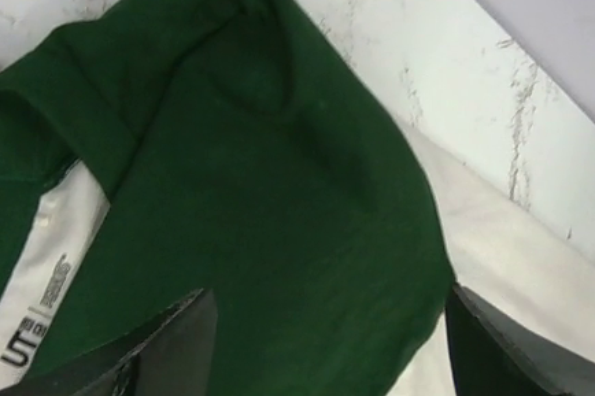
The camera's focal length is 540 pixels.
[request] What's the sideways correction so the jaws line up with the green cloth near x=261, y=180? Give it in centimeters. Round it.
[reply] left: 4 cm
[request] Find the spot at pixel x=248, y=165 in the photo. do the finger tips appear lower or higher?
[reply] lower
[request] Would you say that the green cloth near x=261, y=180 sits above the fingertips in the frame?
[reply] yes
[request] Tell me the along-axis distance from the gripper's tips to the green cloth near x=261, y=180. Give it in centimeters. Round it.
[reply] about 12 cm
